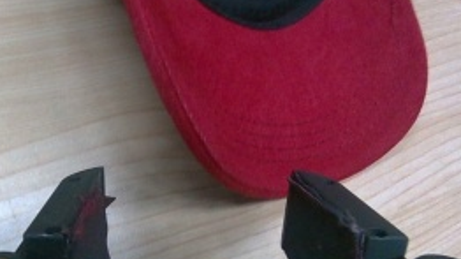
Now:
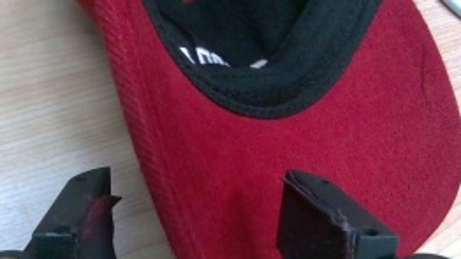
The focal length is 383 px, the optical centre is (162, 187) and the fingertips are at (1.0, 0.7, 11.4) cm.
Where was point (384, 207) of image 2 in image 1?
[351, 118]
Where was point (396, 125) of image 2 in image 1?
[366, 52]
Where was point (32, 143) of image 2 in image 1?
[43, 55]
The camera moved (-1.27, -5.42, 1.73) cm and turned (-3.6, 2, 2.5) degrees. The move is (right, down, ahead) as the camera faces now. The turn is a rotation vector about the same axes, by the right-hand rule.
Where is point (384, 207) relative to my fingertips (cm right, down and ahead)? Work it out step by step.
Match in image 1: (351, 118)
Lens distortion: small
Corrected for the turn = (351, 118) rotated by (3.6, -2, -2.5) degrees = (333, 86)
Disparity in y = 86 - 207 = -121 px
Pixels from centre = 86 - 187 = -101 px
Depth = (focal length · move down - pixels from centre · move ahead) / disparity = (383 · (-5.42) - (-101) · 1.73) / (-121) = (-2075.86 - (-174.73)) / (-121) = -1901.13 / (-121) = 15.7 cm
Right of the camera = (x - centre x) · depth / focal length = (384 - 162) · 15.7 / 383 = 9.1 cm
Down from the camera = (y - centre y) · depth / focal length = (207 - 187) · 15.7 / 383 = 0.8 cm
Offset = (right, down, depth) - fingertips = (9.1, 0.8, 15.7) - (1.0, 0.7, 11.4) = (8.1, 0.1, 4.3) cm
Between the fingers? no
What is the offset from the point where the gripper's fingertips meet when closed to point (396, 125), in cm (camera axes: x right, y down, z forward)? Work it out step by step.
Match in image 1: (366, 52)
Lens distortion: small
Corrected for the turn = (366, 52) rotated by (3.6, -2, -2.5) degrees = (347, 18)
Disparity in y = 18 - 125 = -107 px
Pixels from centre = 18 - 187 = -169 px
Depth = (focal length · move down - pixels from centre · move ahead) / disparity = (383 · (-5.42) - (-169) · 1.73) / (-107) = (-2075.86 - (-292.37)) / (-107) = -1783.49 / (-107) = 16.7 cm
Right of the camera = (x - centre x) · depth / focal length = (396 - 162) · 16.7 / 383 = 10.2 cm
Down from the camera = (y - centre y) · depth / focal length = (125 - 187) · 16.7 / 383 = -2.7 cm
Offset = (right, down, depth) - fingertips = (10.2, -2.7, 16.7) - (1.0, 0.7, 11.4) = (9.2, -3.4, 5.3) cm
Between the fingers? no
